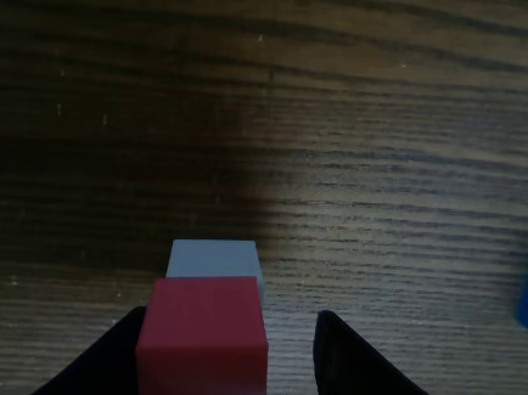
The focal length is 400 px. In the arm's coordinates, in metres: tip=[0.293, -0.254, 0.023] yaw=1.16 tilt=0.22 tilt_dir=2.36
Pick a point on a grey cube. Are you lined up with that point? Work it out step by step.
Grey cube: pixel (212, 260)
Where the gripper would land: (224, 270)
Offset right in the picture ≈ -0.004 m
Offset up in the picture ≈ 0.012 m
Picture right, in the arm's axes = (cos(yaw), sin(yaw)) = (cos(1.16), sin(1.16)) = (0.399, 0.917)
Picture up, in the arm's axes = (-sin(yaw), cos(yaw)) = (-0.917, 0.399)
Move = offset right × picture right + offset up × picture up = -0.004 × (0.399, 0.917) + 0.012 × (-0.917, 0.399) = (-0.013, 0.001) m
Goal = tip + move = (0.293, -0.254) + (-0.013, 0.001) = (0.280, -0.253) m
Length of the move = √((-0.013)² + 0.001²) = 0.013 m
Lined up (within 0.02 m)? 0.013 < 0.02, so yes
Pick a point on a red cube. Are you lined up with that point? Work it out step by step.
Red cube: pixel (201, 340)
Where the gripper would land: (224, 270)
Offset right in the picture ≈ -0.006 m
Offset up in the picture ≈ 0.015 m (measured parallel to the ground, though from here the point appears below the landing spot)
Picture right, in the arm's axes = (cos(yaw), sin(yaw)) = (cos(1.16), sin(1.16)) = (0.399, 0.917)
Picture up, in the arm's axes = (-sin(yaw), cos(yaw)) = (-0.917, 0.399)
Move = offset right × picture right + offset up × picture up = -0.006 × (0.399, 0.917) + 0.015 × (-0.917, 0.399) = (-0.016, 0.000) m
Goal = tip + move = (0.293, -0.254) + (-0.016, 0.000) = (0.277, -0.254) m
Length of the move = √((-0.016)² + 0.000²) = 0.016 m
Lined up (within 0.02 m)? 0.016 < 0.02, so yes
